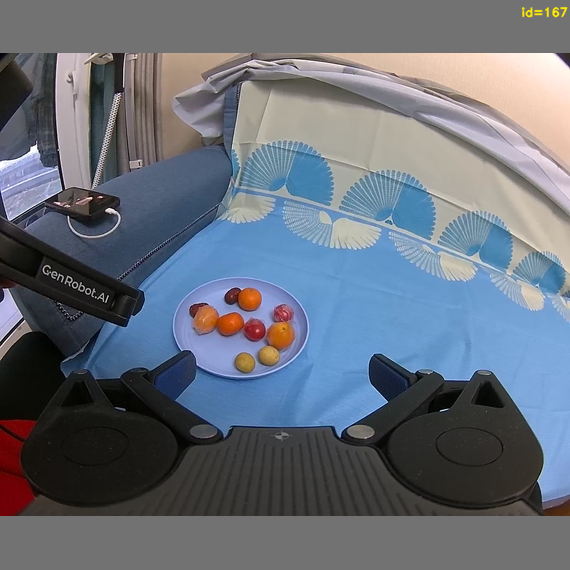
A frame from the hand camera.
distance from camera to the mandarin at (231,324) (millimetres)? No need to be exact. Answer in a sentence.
The estimated depth of the mandarin at (231,324) from the camera is 368 millimeters.
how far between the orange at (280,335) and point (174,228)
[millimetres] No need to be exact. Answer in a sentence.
The estimated distance from point (174,228) to the orange at (280,335) is 334 millimeters.
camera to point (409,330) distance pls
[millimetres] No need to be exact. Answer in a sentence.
From the viewpoint of this photo, point (409,330) is 427 millimeters away.
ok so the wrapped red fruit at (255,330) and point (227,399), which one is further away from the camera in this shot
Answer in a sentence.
In terms of distance to the camera, between the wrapped red fruit at (255,330) and point (227,399) the larger belongs to the wrapped red fruit at (255,330).
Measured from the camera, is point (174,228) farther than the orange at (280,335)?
yes
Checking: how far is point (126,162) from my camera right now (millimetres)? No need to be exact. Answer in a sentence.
The range from the camera to point (126,162) is 764 millimeters.
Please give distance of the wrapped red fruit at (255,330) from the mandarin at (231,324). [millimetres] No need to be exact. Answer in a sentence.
The wrapped red fruit at (255,330) and the mandarin at (231,324) are 35 millimeters apart.
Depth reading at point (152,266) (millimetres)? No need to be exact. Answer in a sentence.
The camera is separated from point (152,266) by 470 millimeters.
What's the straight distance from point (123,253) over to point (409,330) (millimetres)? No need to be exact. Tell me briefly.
Straight-line distance, point (123,253) to point (409,330): 507 millimeters.
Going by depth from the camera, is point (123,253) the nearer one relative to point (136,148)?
yes
